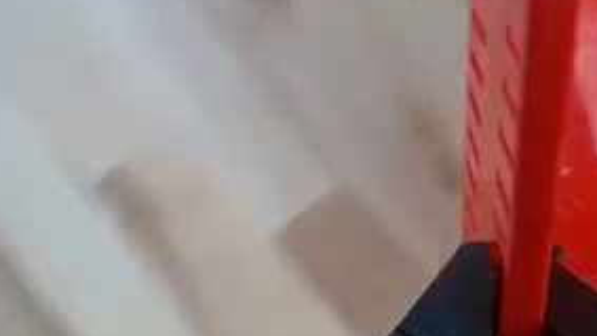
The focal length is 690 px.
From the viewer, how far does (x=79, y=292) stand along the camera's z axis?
304 millimetres

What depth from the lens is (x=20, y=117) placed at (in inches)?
12.19

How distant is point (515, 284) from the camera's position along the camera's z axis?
76mm

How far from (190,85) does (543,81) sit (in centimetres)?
25.2

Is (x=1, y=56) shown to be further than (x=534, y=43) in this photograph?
Yes

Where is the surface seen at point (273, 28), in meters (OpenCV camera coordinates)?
(-0.010, -0.062, 0.309)

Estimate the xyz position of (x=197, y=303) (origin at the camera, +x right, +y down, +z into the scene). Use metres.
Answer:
(-0.041, 0.057, 0.302)

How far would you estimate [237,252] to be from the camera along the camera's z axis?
0.303 metres

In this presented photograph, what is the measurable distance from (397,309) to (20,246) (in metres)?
0.159

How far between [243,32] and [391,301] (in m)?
0.134

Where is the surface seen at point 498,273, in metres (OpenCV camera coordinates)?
(0.027, 0.014, 0.089)

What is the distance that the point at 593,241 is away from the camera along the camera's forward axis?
168 millimetres

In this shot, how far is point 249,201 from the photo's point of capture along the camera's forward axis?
30.4 cm

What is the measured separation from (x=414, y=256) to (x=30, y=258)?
15.9cm

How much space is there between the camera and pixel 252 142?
1.003 feet

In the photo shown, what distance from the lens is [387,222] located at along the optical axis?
11.87 inches

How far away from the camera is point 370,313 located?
0.299 metres

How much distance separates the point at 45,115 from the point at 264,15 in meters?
0.100

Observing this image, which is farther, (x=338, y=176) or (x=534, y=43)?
(x=338, y=176)

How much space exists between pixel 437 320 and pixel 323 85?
23.7 centimetres
